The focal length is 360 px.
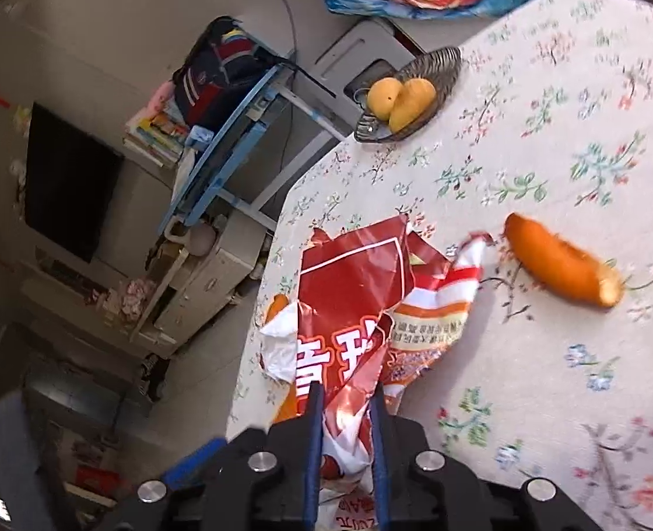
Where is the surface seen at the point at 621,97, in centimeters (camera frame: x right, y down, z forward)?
(17.0, -10.7, 14.0)

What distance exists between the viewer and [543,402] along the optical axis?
0.11m

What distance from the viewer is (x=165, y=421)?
218.1 centimetres

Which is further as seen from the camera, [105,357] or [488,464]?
[105,357]

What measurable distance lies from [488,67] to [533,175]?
175mm

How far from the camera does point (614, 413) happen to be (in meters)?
0.09

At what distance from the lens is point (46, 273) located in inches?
106.06

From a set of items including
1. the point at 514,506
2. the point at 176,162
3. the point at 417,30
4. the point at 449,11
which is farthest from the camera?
the point at 176,162

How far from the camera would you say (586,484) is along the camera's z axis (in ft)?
0.26

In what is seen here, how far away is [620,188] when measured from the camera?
12.4cm

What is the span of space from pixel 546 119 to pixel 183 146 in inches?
62.49

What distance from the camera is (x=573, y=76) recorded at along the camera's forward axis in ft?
0.60

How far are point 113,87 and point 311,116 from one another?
1.05 meters

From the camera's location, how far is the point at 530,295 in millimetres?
143

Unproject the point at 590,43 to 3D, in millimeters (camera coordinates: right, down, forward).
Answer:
(196, -180, 179)

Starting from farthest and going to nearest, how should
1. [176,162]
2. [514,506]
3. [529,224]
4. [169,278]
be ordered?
[169,278] > [176,162] > [529,224] > [514,506]

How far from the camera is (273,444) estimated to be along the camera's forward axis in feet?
0.27

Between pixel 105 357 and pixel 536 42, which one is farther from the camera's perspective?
pixel 105 357

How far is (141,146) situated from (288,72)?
0.79 m

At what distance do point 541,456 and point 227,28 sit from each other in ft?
4.32

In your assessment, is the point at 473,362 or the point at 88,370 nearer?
the point at 473,362

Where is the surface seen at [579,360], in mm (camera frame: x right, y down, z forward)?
(96, 34, 108)

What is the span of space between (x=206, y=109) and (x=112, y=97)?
2.843ft
